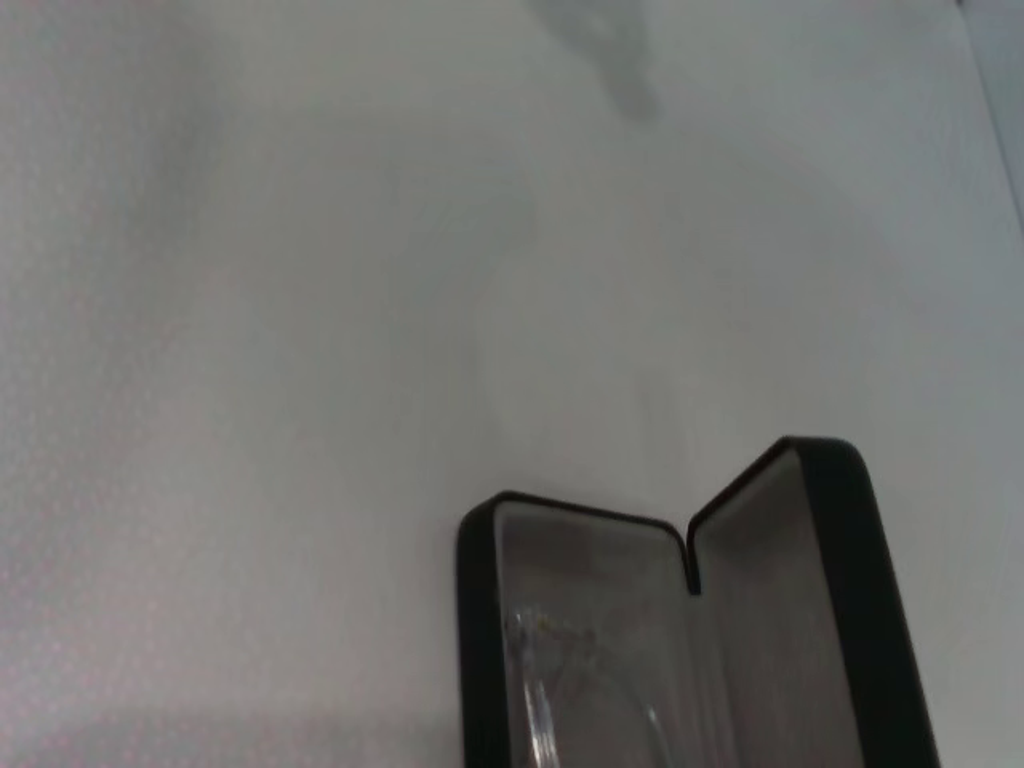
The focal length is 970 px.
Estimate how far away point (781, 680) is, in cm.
19.7
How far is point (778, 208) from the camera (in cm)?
35.7
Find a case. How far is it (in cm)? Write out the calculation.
Pixel: (759, 671)
Opposite edges: (458, 603), (900, 603)
Apparent size = 900 - 458 = 442 px
Actual size: about 8.6 cm
Depth = focal length * actual size / apparent size = 970 * 8.6 / 442 = 18.9 cm
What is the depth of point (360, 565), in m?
0.194
